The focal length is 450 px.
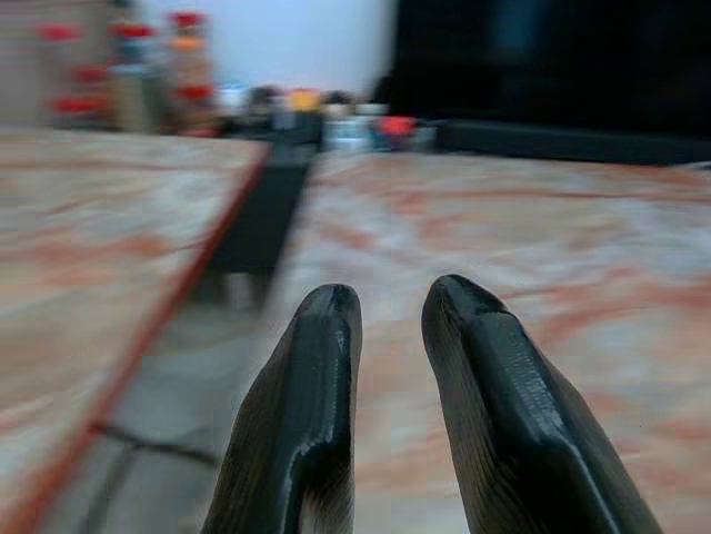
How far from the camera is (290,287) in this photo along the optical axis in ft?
1.36

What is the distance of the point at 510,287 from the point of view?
42.6 centimetres

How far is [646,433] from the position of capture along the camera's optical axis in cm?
28.9

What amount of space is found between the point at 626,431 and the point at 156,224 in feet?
1.57

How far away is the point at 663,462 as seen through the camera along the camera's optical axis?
0.27 metres

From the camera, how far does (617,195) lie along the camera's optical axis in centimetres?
81.0

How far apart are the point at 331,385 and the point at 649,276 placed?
0.49 meters

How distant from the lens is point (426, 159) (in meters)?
0.89

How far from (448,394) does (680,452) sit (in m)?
0.28

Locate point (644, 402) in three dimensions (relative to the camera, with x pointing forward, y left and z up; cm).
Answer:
(31.2, -19.8, -9.8)

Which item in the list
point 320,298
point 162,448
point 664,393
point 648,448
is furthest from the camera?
point 162,448

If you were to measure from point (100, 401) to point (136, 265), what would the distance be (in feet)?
0.55

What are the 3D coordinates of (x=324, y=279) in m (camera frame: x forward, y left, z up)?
(0.426, 0.033, -0.017)

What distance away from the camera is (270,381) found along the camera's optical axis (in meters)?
0.07

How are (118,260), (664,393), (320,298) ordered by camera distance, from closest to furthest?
(320,298)
(664,393)
(118,260)

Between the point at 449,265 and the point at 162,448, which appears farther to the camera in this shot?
the point at 162,448

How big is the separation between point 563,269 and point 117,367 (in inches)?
16.15

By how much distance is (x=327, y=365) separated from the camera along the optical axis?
0.07m

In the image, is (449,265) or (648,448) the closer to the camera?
(648,448)

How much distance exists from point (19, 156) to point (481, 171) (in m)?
0.86

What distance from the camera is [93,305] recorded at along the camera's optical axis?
1.240 feet

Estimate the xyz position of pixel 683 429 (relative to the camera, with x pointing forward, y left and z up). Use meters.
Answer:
(0.292, -0.211, -0.110)

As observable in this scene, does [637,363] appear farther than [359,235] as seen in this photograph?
No
